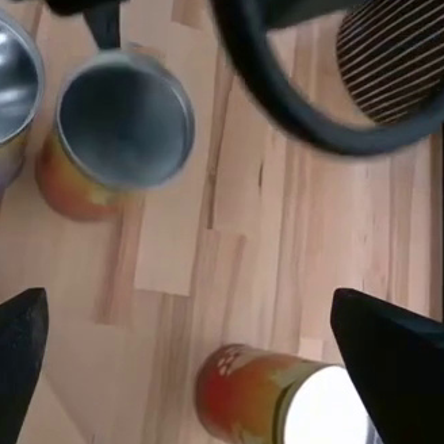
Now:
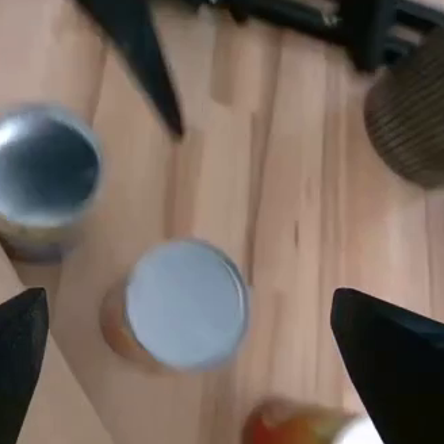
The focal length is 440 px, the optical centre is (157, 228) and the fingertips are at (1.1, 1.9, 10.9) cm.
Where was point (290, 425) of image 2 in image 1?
[246, 372]
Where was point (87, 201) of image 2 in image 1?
[25, 121]
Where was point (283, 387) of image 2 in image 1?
[240, 336]
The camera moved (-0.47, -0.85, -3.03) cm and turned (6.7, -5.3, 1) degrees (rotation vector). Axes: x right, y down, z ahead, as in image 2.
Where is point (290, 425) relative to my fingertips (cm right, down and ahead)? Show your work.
Match in image 1: (246, 372)
Lens distortion: small
Corrected for the turn = (246, 372) rotated by (-6.7, 5.3, -1) degrees = (298, 434)
Parallax in y = 434 − 425 = 9 px, too small to triangulate
Depth by eye ≈ 27.3 cm
Right of the camera = (x − centre x) × depth / focal length = (290 − 157) × 27.3 / 440 = 8.3 cm
Down from the camera = (y − centre y) × depth / focal length = (425 − 228) × 27.3 / 440 = 12.2 cm
Offset = (right, down, depth) − fingertips = (8.3, 12.2, 27.3) − (1.1, 1.9, 10.9) = (7.2, 10.3, 16.4) cm
Between the fingers? no
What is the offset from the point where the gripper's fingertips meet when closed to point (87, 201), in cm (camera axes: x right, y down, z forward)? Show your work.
Match in image 1: (25, 121)
Lens distortion: small
Corrected for the turn = (25, 121) rotated by (-6.7, 5.3, -1) degrees = (69, 178)
Parallax in y = 178 − 201 = -23 px
Pixels from centre = 178 − 228 = -50 px
Depth = (focal length × move down − pixels from centre × move ahead) / parallax = (440 × (-0.85) − (-50) × (-3.03)) / (-23) = (-374 − 151.5) / (-23) = -525.5 / (-23) = 22.8 cm
Right of the camera = (x − centre x) × depth / focal length = (87 − 157) × 22.8 / 440 = -3.6 cm
Down from the camera = (y − centre y) × depth / focal length = (201 − 228) × 22.8 / 440 = -1.4 cm
Offset = (right, down, depth) − fingertips = (-3.6, -1.4, 22.8) − (1.1, 1.9, 10.9) = (-4.7, -3.3, 11.9) cm
Between the fingers? no
